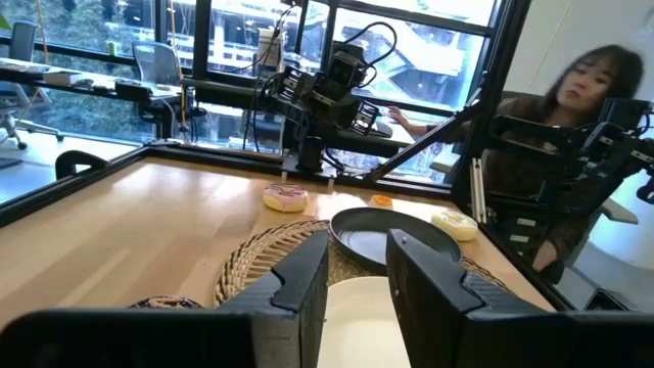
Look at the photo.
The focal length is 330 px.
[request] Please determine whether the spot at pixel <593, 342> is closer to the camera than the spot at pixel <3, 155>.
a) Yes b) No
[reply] a
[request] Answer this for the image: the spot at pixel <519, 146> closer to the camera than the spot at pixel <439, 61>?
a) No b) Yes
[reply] b
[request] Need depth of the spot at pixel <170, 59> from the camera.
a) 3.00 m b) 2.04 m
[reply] a
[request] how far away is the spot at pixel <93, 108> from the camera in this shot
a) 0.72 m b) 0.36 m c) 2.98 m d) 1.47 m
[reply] c
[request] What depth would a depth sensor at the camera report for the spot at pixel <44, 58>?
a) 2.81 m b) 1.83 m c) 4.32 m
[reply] a
